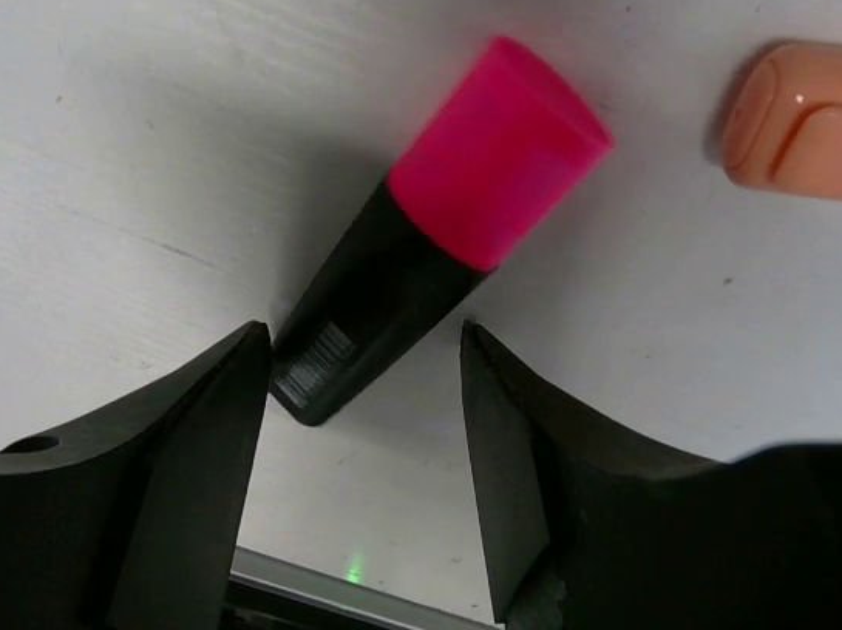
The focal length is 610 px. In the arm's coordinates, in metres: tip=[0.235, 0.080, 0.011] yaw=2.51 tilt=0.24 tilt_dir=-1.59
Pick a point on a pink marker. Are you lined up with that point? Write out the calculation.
Pink marker: at (515, 136)
Going straight down, the gripper lands at: (364, 335)
Gap right in the picture ~ 0.028 m
Gap up in the picture ~ 0.063 m
Picture right, in the arm's axes = (cos(yaw), sin(yaw)) = (cos(2.51), sin(2.51)) = (-0.807, 0.590)
Picture up, in the arm's axes = (-sin(yaw), cos(yaw)) = (-0.590, -0.807)
Move = gap right * picture right + gap up * picture up = 0.028 * (-0.807, 0.590) + 0.063 * (-0.590, -0.807) = (-0.060, -0.034) m
New position = tip + move = (0.235, 0.080) + (-0.060, -0.034) = (0.175, 0.046) m
Length of the move = sqrt((-0.060)**2 + (-0.034)**2) = 0.069 m
Lined up (within 0.02 m)? 0.069 >= 0.02, so no
